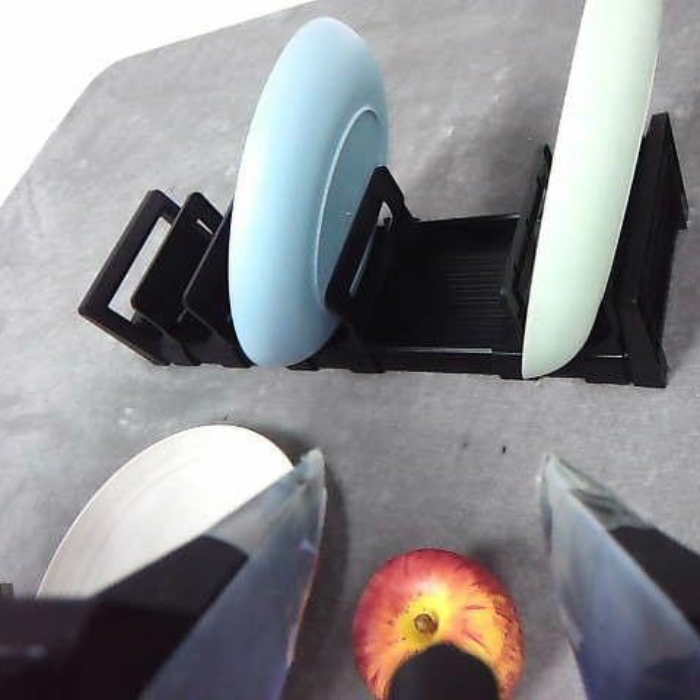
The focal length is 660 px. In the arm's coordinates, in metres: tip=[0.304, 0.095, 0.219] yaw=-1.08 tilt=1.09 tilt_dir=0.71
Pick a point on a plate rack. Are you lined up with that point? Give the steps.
Plate rack: pixel (436, 279)
Spot straight below the gripper: (613, 689)
Error right in the picture ≈ -0.076 m
Error up in the picture ≈ 0.255 m
Picture right, in the arm's axes = (cos(yaw), sin(yaw)) = (cos(-1.08), sin(-1.08)) = (0.471, -0.882)
Picture up, in the arm's axes = (-sin(yaw), cos(yaw)) = (0.882, 0.471)
Move = error right * picture right + error up * picture up = -0.076 * (0.471, -0.882) + 0.255 * (0.882, 0.471) = (0.189, 0.187) m
New position = tip + move = (0.304, 0.095) + (0.189, 0.187) = (0.493, 0.282) m
Length of the move = sqrt(0.189^2 + 0.187^2) = 0.266 m
Lined up (within 0.02 m)? 0.266 >= 0.02, so no
